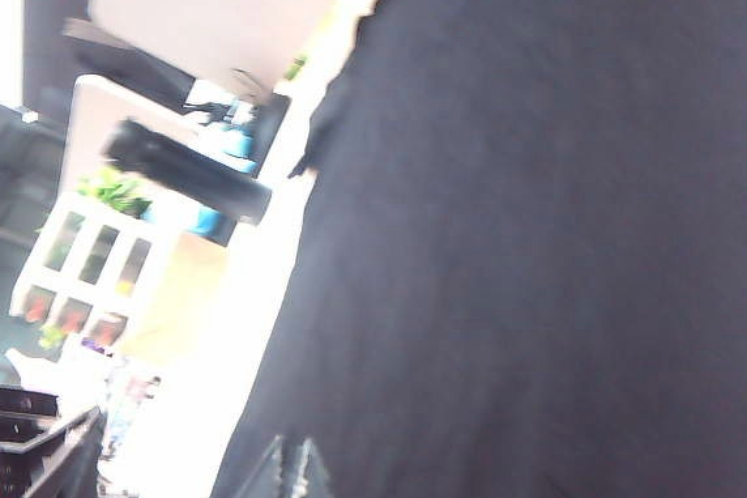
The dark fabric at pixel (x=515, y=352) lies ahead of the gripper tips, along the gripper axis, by thirteen centimetres.
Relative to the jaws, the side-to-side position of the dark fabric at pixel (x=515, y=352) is eight centimetres to the right.
